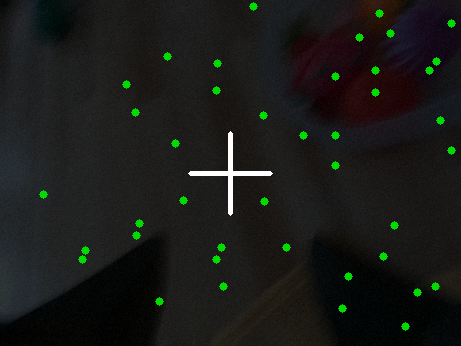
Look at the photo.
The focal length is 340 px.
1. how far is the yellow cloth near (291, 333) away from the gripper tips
126 mm.
